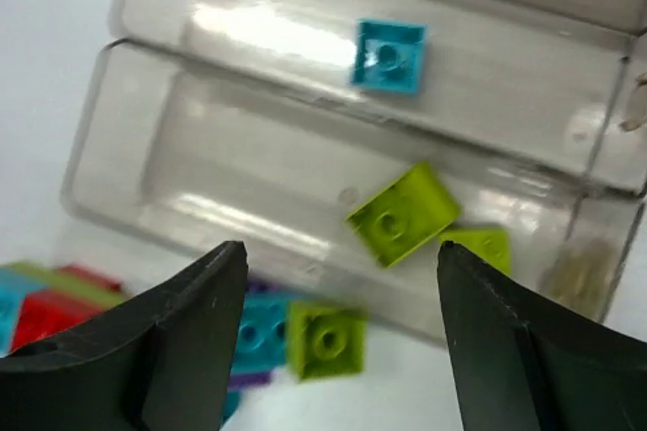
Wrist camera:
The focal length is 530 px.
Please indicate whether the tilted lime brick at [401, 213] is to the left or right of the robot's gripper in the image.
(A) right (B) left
(A) right

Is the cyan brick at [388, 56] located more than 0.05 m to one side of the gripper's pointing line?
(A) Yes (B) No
(B) No

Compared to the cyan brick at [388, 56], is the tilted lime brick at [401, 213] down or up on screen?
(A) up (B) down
(B) down

